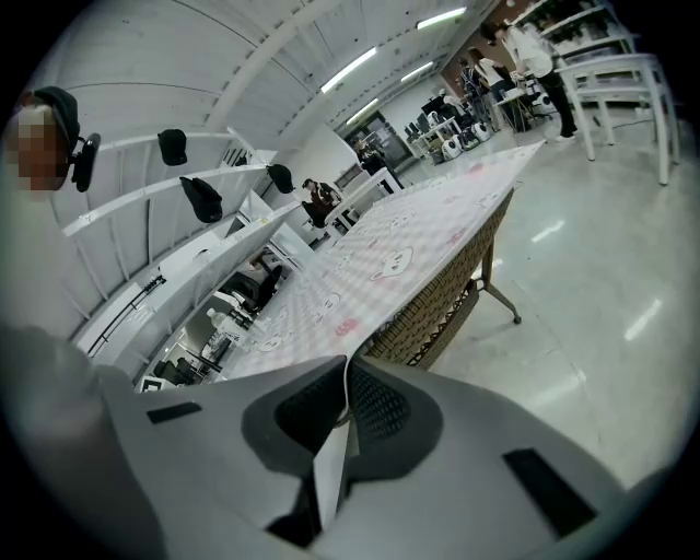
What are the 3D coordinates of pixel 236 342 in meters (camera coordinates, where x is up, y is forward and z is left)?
(-0.247, 0.521, 0.427)

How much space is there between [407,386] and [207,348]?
148.2 centimetres

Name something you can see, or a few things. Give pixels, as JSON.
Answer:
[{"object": "table", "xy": [432, 325]}]

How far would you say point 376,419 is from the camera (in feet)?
0.249

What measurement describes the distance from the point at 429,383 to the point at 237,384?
9.7cm

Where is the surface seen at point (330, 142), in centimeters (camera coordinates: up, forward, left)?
(310.0, 319.7, 47.3)

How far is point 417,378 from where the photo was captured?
0.076m

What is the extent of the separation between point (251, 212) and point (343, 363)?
154.4 centimetres

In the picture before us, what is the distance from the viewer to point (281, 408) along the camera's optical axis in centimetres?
5.7

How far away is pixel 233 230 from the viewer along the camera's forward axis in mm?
1215

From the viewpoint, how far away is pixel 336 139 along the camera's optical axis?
3.193m

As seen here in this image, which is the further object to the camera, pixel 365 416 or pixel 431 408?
pixel 365 416

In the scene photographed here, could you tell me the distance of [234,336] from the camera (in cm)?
52.3

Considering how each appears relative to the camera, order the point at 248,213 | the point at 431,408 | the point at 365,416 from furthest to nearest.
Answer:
1. the point at 248,213
2. the point at 365,416
3. the point at 431,408

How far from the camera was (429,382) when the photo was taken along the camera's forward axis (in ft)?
0.237

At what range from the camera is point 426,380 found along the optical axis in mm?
74

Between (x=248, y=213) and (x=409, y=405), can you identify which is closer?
(x=409, y=405)
